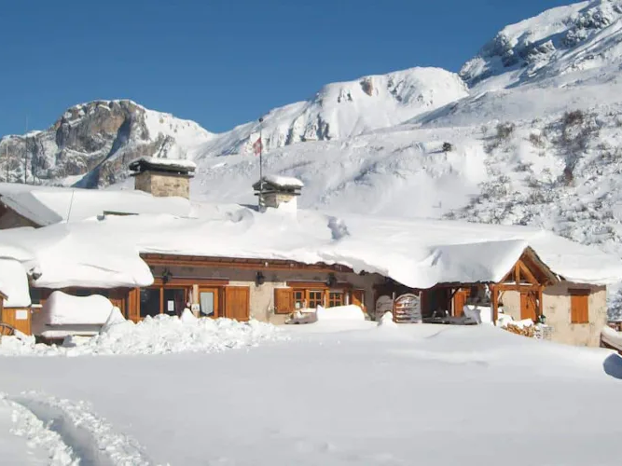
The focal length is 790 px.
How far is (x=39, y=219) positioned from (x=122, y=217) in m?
2.02

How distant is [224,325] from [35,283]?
3.95 metres

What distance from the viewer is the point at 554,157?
53.2m

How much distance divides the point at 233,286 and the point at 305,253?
1.87m

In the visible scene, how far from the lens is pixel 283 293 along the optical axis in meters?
19.2

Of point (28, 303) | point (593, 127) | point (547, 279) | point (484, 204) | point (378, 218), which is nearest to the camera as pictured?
point (28, 303)

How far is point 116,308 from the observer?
14.9 metres

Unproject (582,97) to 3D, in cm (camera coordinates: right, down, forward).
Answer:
(2248, -1124, 6601)

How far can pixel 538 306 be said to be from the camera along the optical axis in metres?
20.8

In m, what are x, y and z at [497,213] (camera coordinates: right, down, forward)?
(10.24, -1.05, 43.68)

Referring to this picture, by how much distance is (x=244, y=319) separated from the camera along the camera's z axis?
18.7 meters

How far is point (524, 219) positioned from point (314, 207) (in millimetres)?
12779

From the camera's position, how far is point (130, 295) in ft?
56.3

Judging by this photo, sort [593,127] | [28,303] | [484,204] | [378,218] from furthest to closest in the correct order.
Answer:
[593,127] > [484,204] > [378,218] > [28,303]

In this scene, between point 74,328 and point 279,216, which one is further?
point 279,216

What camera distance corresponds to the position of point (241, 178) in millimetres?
58352

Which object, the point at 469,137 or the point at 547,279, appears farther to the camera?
the point at 469,137

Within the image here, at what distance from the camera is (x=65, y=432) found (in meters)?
7.10

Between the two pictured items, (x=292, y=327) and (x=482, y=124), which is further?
(x=482, y=124)

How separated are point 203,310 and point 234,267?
1.23 metres

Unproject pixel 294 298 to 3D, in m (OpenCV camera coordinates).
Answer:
(-0.41, 1.62, 19.51)

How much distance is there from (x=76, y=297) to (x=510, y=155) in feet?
140

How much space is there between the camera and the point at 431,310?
22211 mm
